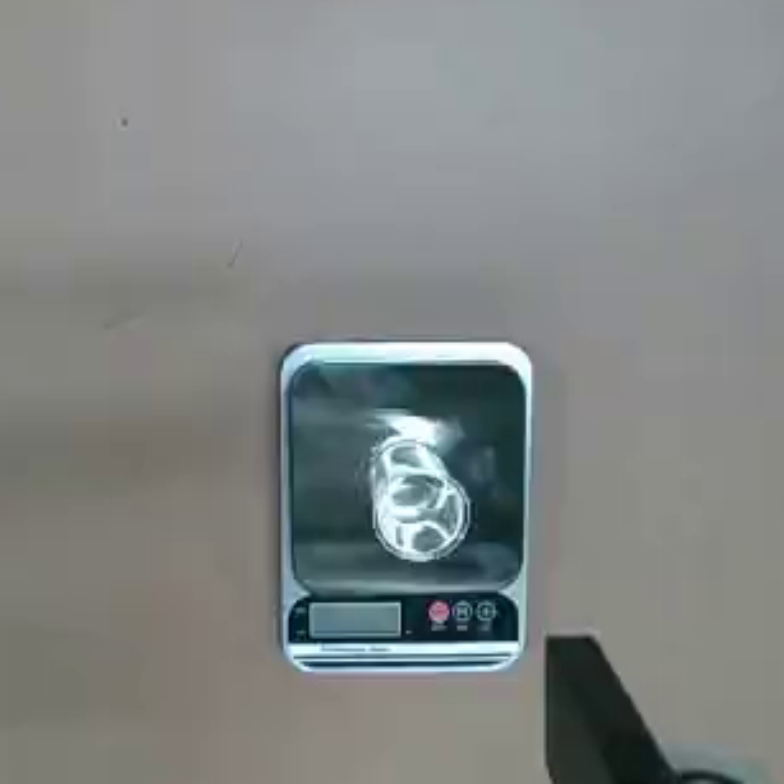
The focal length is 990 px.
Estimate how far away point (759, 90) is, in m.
0.573
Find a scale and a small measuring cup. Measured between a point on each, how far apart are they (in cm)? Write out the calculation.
Scale: pixel (407, 624), depth ≈ 59.1 cm
Small measuring cup: pixel (412, 491), depth ≈ 56.9 cm
Difference across the image ≈ 8.4 cm
Depth difference = 59.1 - 56.9 = 2.2 cm
Total distance = √(difference across the image² + depth difference²) = √(8.4² + 2.2²) = 8.7 cm
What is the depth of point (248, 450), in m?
0.595
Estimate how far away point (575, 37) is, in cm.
56.7
